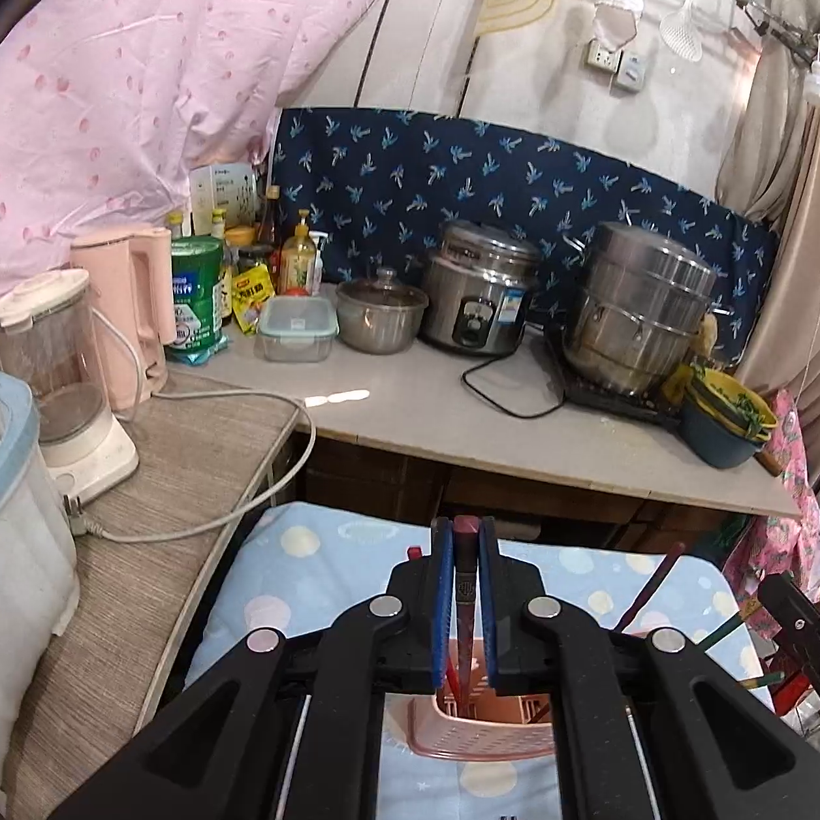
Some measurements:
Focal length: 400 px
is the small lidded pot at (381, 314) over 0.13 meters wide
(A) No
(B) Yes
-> B
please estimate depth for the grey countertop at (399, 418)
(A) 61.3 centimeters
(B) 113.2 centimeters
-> A
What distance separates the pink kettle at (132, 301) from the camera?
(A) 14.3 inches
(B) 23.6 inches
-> A
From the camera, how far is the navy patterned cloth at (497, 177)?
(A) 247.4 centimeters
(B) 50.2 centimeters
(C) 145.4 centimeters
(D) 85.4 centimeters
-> D
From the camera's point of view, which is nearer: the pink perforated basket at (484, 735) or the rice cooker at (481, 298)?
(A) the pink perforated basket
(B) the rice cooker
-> A
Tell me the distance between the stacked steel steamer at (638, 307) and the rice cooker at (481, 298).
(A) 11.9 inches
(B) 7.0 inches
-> A
